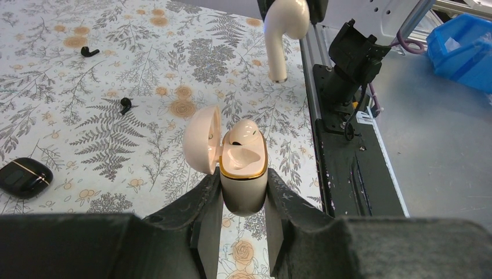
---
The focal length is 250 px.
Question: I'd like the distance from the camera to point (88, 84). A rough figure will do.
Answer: Point (88, 84) sits about 42 centimetres away.

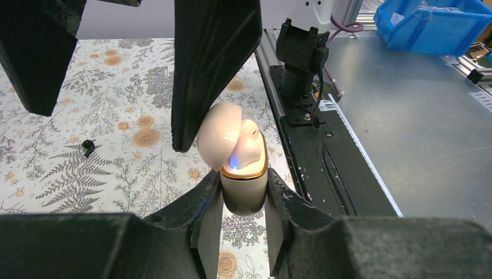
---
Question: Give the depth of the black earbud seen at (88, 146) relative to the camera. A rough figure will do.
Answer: Its depth is about 40 centimetres.

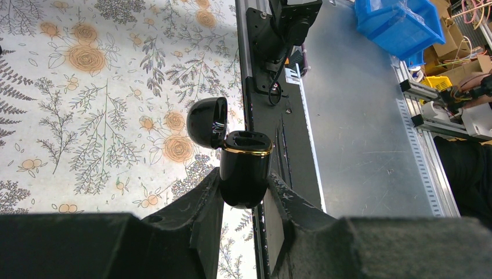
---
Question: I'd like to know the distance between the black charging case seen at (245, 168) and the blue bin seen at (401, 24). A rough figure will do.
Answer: It's about 76 centimetres.

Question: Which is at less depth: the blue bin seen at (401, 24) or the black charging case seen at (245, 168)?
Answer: The black charging case, I think.

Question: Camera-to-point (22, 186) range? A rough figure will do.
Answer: It's 26 centimetres away.

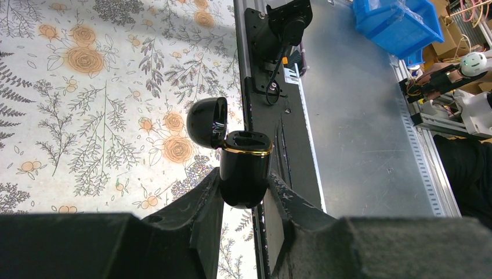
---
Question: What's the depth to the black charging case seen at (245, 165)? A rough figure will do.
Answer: Estimated at 10 centimetres.

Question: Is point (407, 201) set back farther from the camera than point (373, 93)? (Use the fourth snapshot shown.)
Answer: No

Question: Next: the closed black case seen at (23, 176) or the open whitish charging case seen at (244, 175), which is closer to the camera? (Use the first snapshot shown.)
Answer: The open whitish charging case, it seems.

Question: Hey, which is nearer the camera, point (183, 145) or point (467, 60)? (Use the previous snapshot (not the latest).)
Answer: Point (183, 145) sits closer.

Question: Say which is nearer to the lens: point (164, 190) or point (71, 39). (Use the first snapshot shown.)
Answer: Looks like point (164, 190).

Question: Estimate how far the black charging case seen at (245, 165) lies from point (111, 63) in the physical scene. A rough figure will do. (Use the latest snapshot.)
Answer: Around 34 centimetres, point to point.

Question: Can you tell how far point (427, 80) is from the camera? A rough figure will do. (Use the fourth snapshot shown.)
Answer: Its depth is about 65 centimetres.

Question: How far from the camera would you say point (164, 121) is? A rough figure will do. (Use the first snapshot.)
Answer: 41 centimetres from the camera.

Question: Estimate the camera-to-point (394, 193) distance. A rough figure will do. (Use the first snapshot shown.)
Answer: Point (394, 193) sits about 41 centimetres away.

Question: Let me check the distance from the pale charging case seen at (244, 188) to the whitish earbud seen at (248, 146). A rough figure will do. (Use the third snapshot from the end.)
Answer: Around 2 centimetres.

